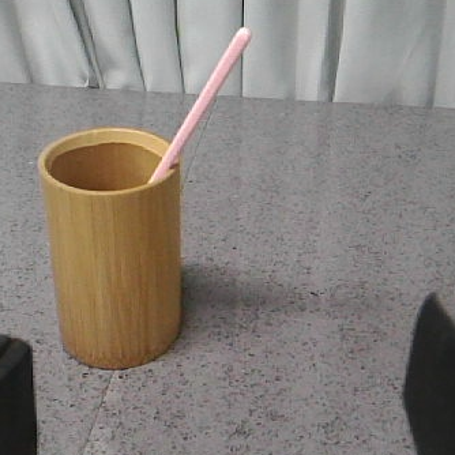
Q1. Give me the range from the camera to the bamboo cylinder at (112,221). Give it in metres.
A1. 0.364 m

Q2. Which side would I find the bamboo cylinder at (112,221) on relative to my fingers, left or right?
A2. left

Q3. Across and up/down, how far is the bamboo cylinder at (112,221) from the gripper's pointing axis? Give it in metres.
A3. 0.054 m left, 0.070 m down

